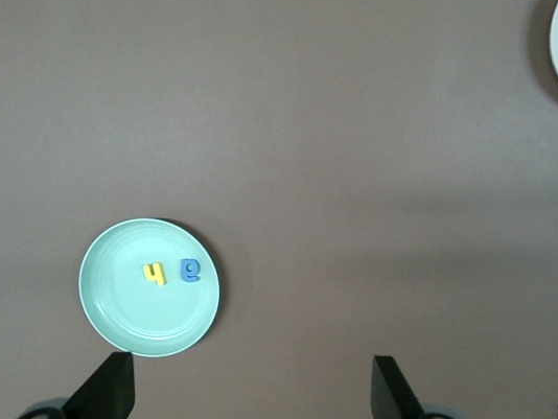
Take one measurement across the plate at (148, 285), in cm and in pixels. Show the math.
Physical size: about 20.1 cm
Opposite edges: (81, 263), (216, 311)
Size in the image = sqrt((216 - 81)^2 + (311 - 263)^2) = 143 px
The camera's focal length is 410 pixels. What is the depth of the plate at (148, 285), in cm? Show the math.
Distance from the camera = focal length * physical size / size in the image = 410 * 20.1 / 143 = 57.6 cm
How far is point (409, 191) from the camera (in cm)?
55.6
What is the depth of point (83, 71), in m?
0.553
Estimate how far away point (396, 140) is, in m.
0.548
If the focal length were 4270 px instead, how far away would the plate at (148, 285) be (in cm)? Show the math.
Distance from the camera = focal length * physical size / size in the image = 4270 * 20.1 / 143 = 600.2 cm
